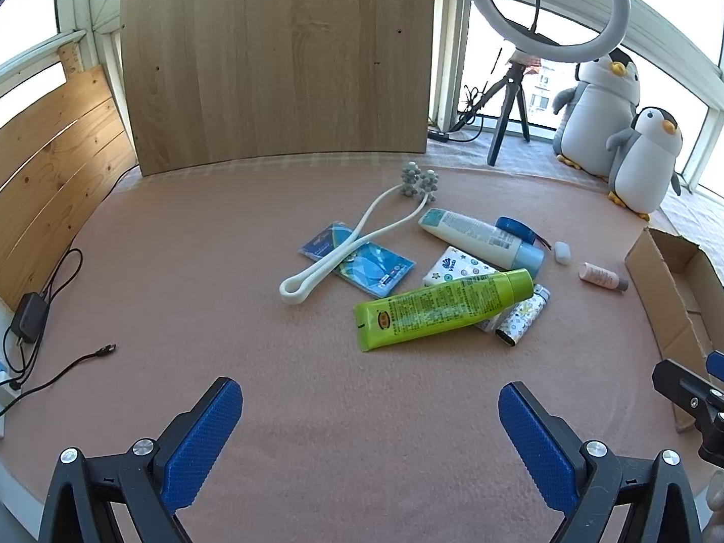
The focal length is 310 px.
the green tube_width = 4.2 centimetres.
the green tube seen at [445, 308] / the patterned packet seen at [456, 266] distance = 4.9 centimetres.
